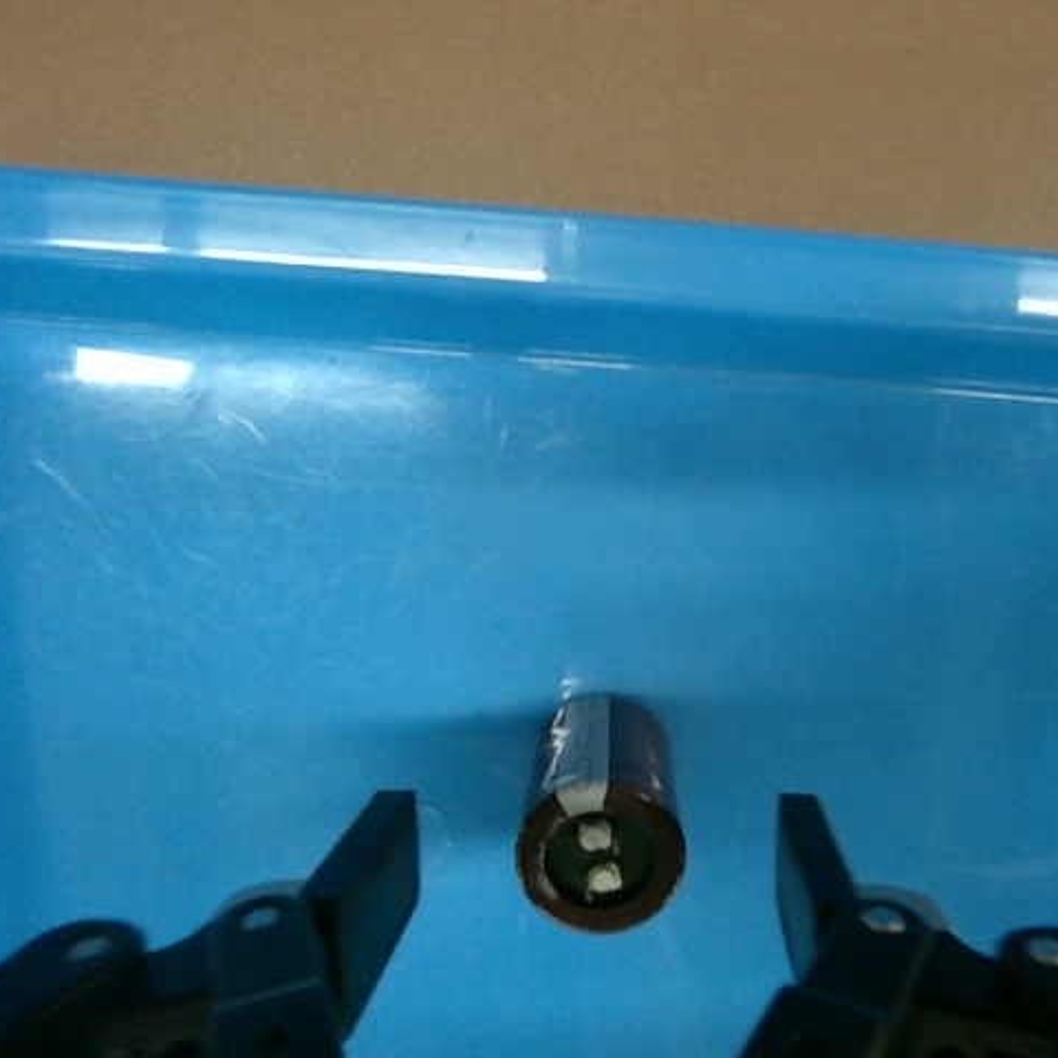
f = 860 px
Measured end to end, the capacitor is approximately 4.8 centimetres.
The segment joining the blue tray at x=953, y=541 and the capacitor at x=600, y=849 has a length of 9.8 centimetres.
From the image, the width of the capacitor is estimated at 2.6 centimetres.
